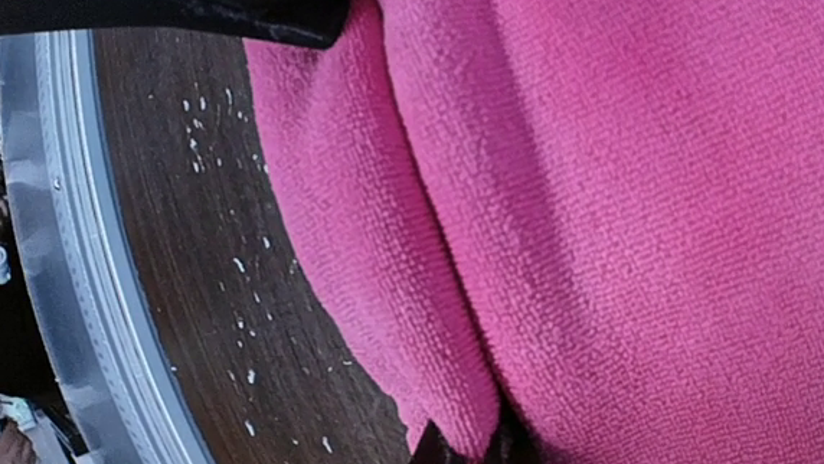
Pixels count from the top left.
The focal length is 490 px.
What's the depth of the pink towel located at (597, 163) in this frame? A rough figure will do.
75 mm.
How far to the left or right of where the gripper is pointing is the pink towel? A rough figure will do.
19 mm to the right.
